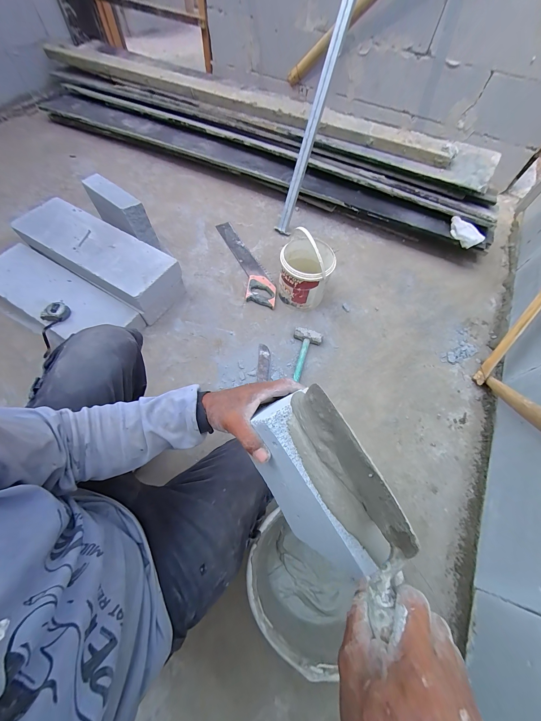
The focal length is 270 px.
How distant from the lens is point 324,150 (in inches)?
46.51

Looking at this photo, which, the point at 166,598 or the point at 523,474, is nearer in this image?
the point at 166,598

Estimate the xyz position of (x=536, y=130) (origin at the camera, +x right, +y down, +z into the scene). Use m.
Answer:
(1.255, -1.085, 1.255)

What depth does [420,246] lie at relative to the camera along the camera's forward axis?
1.231 m

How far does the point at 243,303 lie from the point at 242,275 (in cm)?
15.4

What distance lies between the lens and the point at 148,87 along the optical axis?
4.866ft

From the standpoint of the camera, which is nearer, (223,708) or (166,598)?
(166,598)

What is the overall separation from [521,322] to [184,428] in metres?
1.040

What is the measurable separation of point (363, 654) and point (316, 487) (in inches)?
4.49

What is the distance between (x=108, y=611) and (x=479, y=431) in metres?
1.016

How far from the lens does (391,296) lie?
1.077 metres

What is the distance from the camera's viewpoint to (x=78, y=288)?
3.140 ft

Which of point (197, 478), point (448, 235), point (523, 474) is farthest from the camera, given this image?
point (448, 235)

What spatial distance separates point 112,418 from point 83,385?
12.7 centimetres

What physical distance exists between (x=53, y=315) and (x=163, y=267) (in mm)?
380

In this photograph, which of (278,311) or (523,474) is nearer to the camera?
(523,474)

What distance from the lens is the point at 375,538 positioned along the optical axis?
266 mm

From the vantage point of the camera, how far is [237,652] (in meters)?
0.588

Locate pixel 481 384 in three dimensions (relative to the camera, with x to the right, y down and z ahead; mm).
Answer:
(708, 81, 893)

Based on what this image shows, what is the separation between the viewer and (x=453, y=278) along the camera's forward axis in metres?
1.147

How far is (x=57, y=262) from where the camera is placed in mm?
964

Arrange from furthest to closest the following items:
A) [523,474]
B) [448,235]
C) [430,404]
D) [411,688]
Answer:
[448,235], [430,404], [523,474], [411,688]

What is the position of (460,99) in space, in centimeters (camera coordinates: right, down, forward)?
(91.6, -126.1, 128.3)
